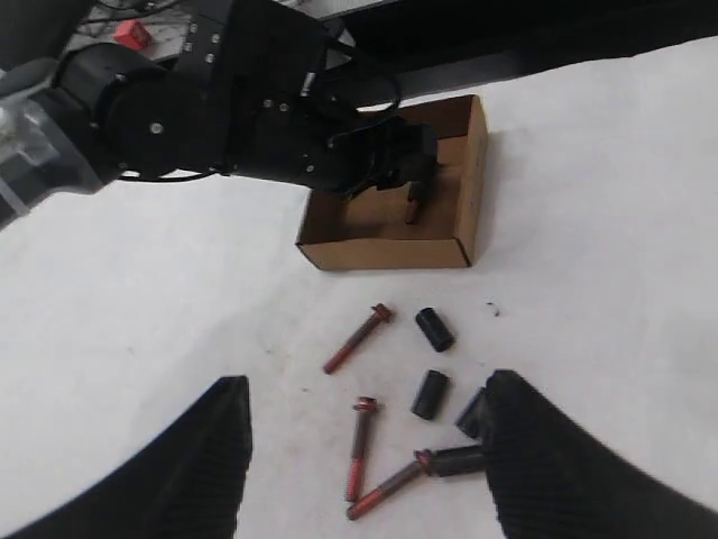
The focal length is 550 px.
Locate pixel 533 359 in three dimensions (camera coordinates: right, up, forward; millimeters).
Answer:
(128, -85, 413)

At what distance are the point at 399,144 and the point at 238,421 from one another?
36.7 centimetres

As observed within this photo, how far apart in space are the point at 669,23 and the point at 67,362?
27.71 inches

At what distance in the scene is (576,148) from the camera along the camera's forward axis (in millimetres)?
496

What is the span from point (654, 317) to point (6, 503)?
599 mm

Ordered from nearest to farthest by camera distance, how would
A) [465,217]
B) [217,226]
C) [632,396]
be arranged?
1. [632,396]
2. [465,217]
3. [217,226]

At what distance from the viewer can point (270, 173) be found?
1.274 ft

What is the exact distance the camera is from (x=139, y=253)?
652 millimetres

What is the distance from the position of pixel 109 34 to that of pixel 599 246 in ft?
2.55

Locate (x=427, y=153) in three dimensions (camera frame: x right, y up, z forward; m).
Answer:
(0.055, 0.078, 0.466)

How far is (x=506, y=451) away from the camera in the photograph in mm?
104

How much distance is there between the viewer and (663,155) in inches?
18.08

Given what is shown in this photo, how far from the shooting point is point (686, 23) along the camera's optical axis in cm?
52.5

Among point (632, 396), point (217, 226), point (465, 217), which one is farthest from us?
point (217, 226)

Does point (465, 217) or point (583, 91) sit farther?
point (583, 91)

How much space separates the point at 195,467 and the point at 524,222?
42.6cm

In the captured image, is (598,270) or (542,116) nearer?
(598,270)

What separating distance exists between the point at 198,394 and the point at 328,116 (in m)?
0.29

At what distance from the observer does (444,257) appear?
1.502ft

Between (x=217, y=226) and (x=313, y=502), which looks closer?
(x=313, y=502)

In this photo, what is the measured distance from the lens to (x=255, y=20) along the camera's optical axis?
32.6 cm

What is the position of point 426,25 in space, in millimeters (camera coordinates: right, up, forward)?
(73, 250, 629)

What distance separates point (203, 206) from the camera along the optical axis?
2.142 ft
